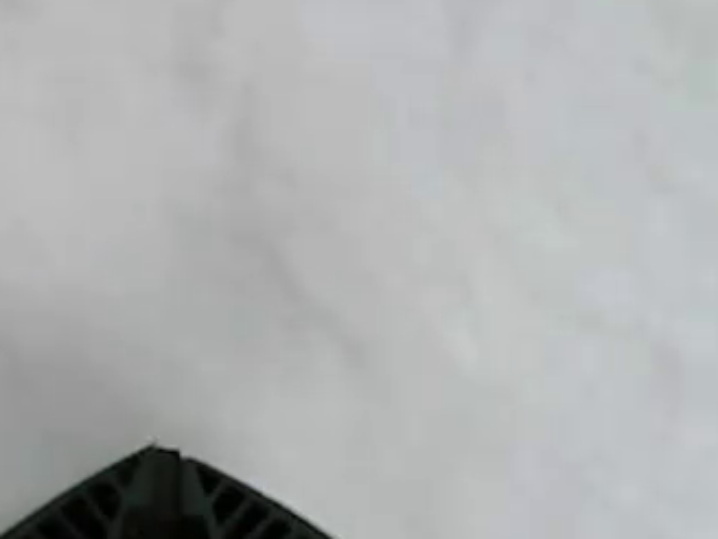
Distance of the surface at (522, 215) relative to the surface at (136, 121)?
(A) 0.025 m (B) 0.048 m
B
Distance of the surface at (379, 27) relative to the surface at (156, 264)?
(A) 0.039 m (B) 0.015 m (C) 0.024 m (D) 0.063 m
A
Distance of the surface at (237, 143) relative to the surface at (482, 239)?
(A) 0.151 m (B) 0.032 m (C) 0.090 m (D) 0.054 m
B
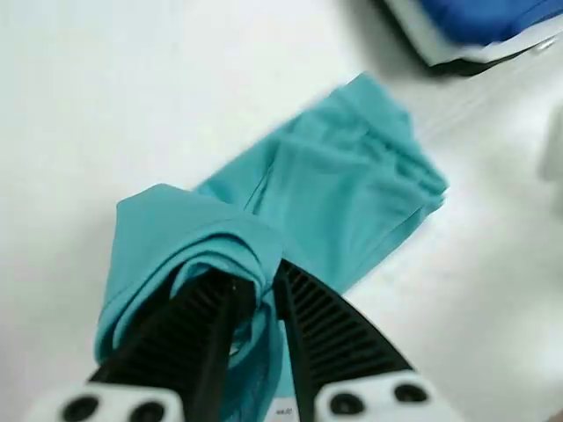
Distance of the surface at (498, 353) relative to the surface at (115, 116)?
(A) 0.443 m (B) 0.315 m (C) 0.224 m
B
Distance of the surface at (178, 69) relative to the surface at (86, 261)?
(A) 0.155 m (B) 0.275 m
A
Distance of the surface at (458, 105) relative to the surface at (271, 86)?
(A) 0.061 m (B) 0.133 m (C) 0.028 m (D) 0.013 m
B
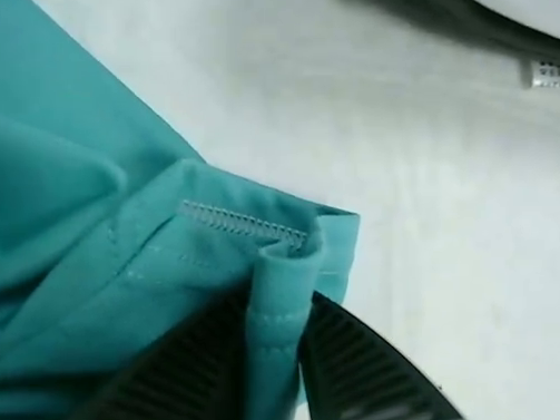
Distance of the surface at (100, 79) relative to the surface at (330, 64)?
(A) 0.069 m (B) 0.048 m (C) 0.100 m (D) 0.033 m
A
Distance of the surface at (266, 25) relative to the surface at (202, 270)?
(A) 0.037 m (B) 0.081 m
B
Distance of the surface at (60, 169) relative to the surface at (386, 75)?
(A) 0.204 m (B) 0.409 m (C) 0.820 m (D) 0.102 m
D
